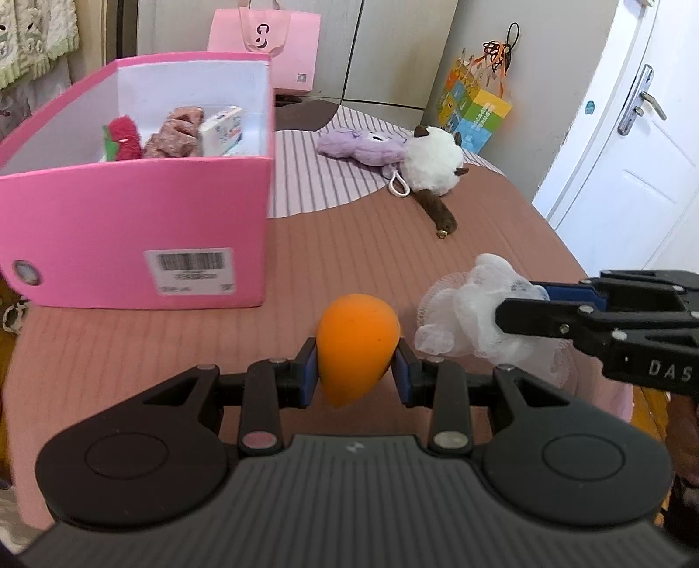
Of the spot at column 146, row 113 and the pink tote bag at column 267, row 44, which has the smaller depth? spot at column 146, row 113
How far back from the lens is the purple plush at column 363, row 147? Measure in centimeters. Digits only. 35
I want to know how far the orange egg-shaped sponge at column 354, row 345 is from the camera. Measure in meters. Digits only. 0.13
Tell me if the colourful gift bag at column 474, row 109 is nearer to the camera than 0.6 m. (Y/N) N
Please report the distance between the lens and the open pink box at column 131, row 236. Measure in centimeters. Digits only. 14
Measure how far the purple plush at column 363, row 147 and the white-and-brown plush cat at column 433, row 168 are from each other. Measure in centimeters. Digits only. 8
